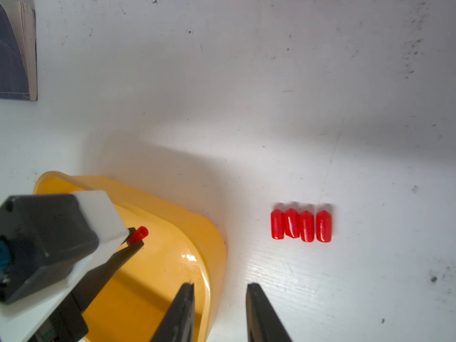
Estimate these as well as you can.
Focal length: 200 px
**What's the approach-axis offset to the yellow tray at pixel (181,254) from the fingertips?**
Close to 110 millimeters.

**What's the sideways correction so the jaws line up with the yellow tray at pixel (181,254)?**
Roughly 40 millimeters left.

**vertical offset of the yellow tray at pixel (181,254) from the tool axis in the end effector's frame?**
The gripper should go 89 millimeters down.

